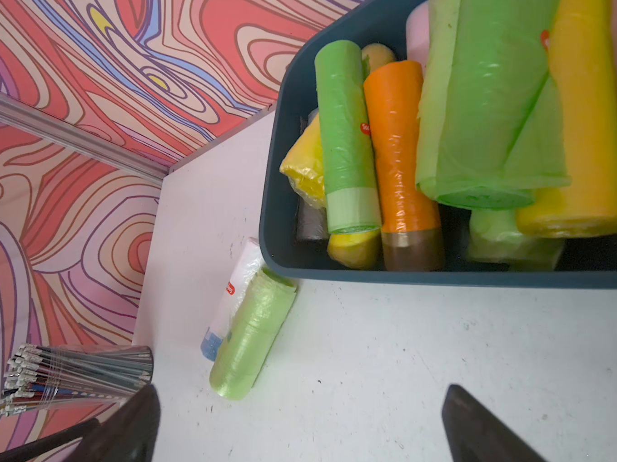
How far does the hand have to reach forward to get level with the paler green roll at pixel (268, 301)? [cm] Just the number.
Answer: 20
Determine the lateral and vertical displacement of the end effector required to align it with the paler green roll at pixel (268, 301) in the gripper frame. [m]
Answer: 0.04 left, 0.12 down
